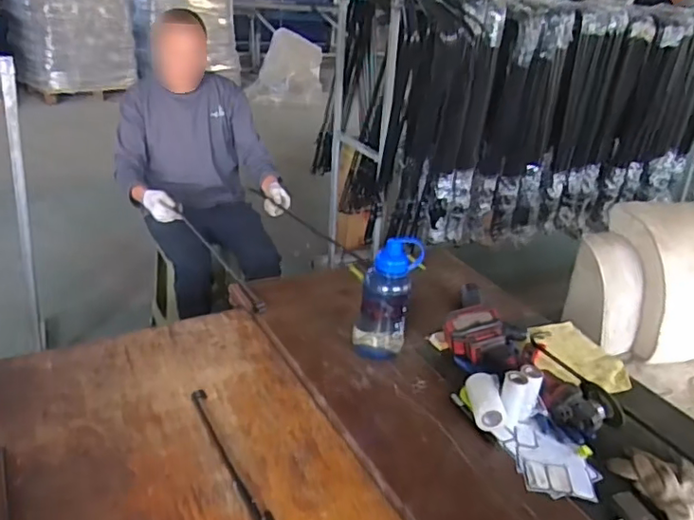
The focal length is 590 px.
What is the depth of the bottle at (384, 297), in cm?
128.0
